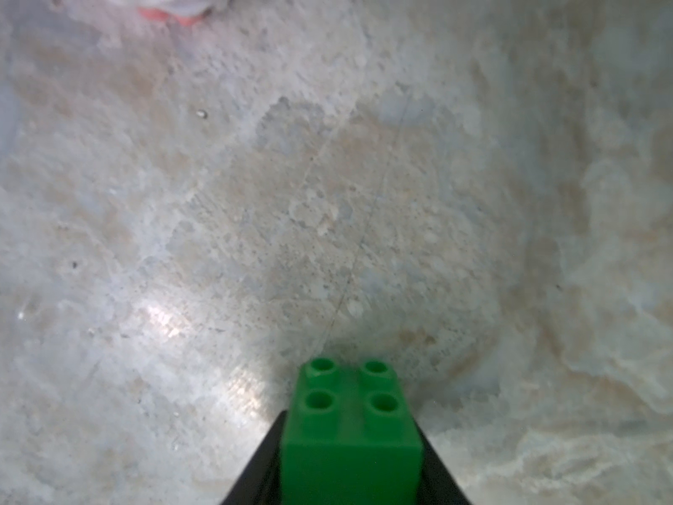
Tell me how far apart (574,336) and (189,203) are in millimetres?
130

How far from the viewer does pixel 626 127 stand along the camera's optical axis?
0.082m

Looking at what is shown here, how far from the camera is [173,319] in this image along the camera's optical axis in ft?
0.298

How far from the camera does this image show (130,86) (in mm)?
81

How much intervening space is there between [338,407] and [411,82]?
84 mm

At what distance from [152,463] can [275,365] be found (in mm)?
55

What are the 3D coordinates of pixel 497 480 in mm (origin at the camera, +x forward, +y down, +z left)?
(100, 78, -59)

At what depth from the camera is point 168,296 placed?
90mm

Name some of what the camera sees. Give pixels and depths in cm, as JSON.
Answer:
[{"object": "green four-stud brick", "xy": [350, 411], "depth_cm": 7.1}]

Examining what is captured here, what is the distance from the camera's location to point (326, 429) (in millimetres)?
64

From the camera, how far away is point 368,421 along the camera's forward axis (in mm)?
66

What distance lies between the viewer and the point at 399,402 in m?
0.070

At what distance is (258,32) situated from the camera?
79 mm

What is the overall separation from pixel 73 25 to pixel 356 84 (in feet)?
0.252

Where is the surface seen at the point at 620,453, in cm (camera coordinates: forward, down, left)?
(9.8, 6.9, -10.3)
